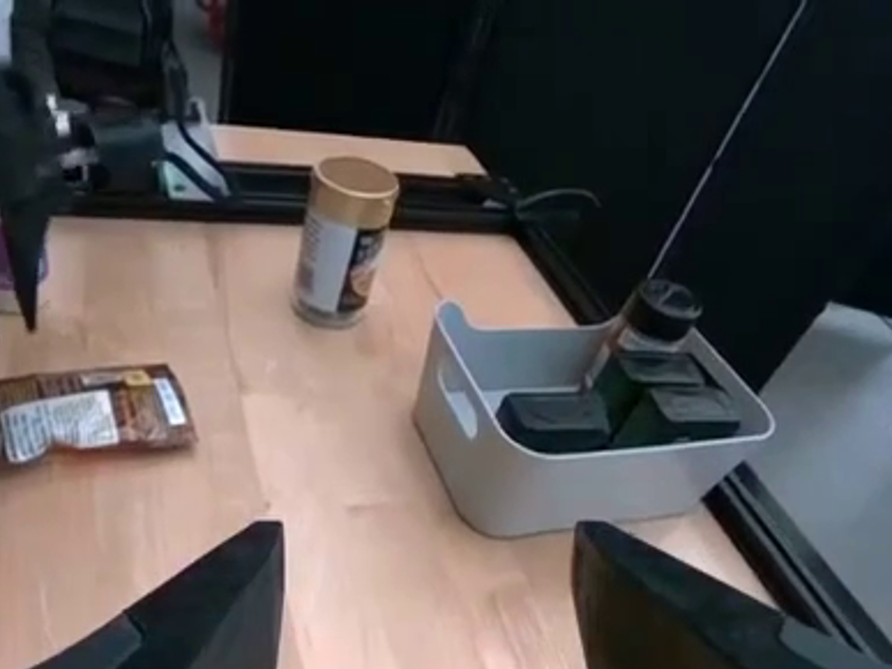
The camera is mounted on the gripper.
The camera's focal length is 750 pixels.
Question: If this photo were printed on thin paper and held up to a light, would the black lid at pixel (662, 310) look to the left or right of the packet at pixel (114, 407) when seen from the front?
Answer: right

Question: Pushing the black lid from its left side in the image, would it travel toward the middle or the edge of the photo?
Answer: the edge

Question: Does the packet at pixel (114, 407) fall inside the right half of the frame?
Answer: no

